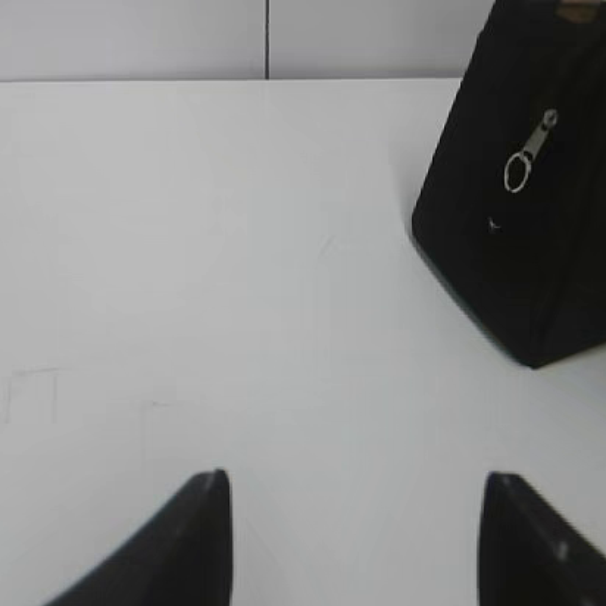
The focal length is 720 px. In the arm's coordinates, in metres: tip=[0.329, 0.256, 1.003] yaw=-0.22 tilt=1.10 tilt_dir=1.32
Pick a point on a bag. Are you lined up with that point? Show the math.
Bag: at (577, 221)
Where the gripper would land if lowered straight down: below the picture
Gap right in the picture ≈ 0.123 m
Gap up in the picture ≈ 0.239 m
Picture right, in the arm's axes = (cos(yaw), sin(yaw)) = (cos(-0.22), sin(-0.22)) = (0.976, -0.218)
Picture up, in the arm's axes = (-sin(yaw), cos(yaw)) = (0.218, 0.976)
Move = gap right × picture right + gap up × picture up = 0.123 × (0.976, -0.218) + 0.239 × (0.218, 0.976) = (0.172, 0.206) m
Goal = tip + move = (0.329, 0.256) + (0.172, 0.206) = (0.501, 0.462) m
Distance to move = √(0.172² + 0.206²) = 0.268 m
Lined up (within 0.02 m)? 0.268 ≥ 0.02, so no
